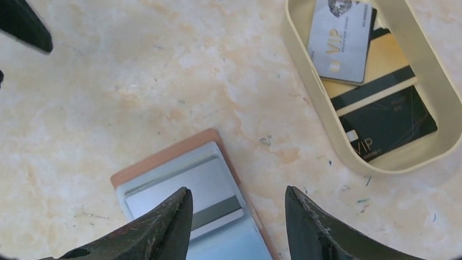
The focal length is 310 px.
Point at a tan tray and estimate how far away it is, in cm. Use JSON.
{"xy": [448, 105], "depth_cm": 25.8}
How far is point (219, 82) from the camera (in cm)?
29.7
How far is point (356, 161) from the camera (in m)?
0.247
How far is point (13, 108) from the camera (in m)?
0.297
